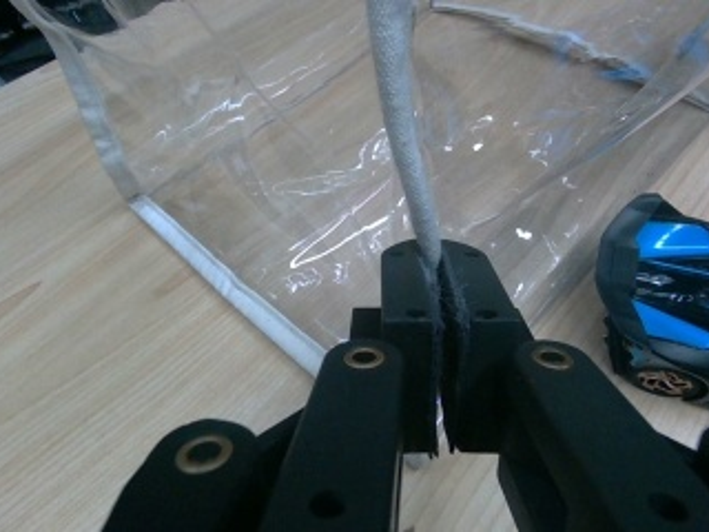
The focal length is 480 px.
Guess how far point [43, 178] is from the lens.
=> 29.2 cm.
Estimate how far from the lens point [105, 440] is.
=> 19.2 cm.
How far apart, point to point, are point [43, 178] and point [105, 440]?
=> 17.7 cm.
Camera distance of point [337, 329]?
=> 20.4 cm.
